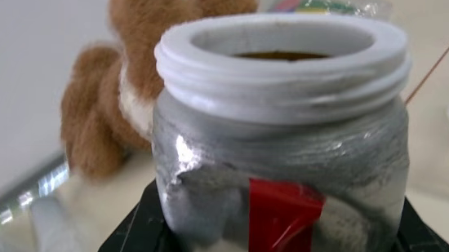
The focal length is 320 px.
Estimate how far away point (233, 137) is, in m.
0.05
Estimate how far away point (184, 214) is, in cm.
6.0
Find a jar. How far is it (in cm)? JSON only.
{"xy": [282, 156], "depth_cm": 5.3}
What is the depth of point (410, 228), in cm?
6.5
